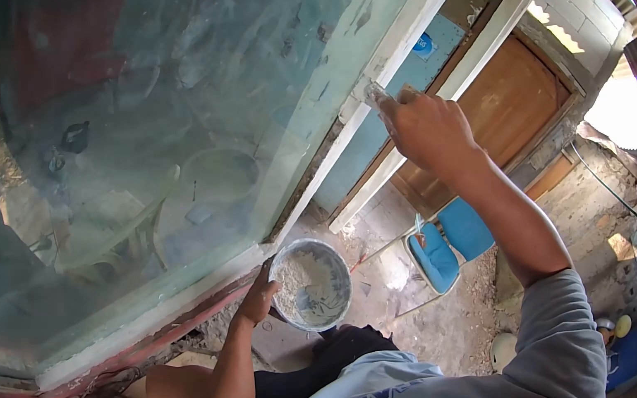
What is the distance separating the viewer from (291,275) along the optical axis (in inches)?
21.75

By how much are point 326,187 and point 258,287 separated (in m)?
1.075

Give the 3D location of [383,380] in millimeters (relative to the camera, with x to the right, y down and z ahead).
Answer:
(118, 326, 358)

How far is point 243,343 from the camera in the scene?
1.285 feet

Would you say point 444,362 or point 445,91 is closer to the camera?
point 445,91

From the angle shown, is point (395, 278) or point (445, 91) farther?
point (395, 278)

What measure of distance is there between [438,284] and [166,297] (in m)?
1.319

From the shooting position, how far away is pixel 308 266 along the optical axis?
0.586 meters

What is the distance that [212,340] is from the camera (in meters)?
0.624

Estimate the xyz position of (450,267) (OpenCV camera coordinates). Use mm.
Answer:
(833, 434, 1415)

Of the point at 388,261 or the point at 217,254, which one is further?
the point at 388,261

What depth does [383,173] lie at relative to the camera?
1286mm

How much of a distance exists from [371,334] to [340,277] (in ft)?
0.898

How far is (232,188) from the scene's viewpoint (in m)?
1.618

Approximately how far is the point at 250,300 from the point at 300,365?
0.424 metres

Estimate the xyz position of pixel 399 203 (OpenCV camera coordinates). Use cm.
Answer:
(71.1, 4.1, 217.1)

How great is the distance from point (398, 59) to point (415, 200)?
214.0 centimetres

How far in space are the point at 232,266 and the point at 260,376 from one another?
0.270m

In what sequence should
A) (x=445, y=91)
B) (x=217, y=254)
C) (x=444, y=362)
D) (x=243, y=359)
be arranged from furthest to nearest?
1. (x=444, y=362)
2. (x=445, y=91)
3. (x=217, y=254)
4. (x=243, y=359)

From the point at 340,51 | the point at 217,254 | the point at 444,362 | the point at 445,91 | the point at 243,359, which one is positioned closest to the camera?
the point at 340,51

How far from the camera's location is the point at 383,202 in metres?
2.112

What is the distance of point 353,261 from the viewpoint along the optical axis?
1643mm

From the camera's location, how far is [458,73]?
843mm
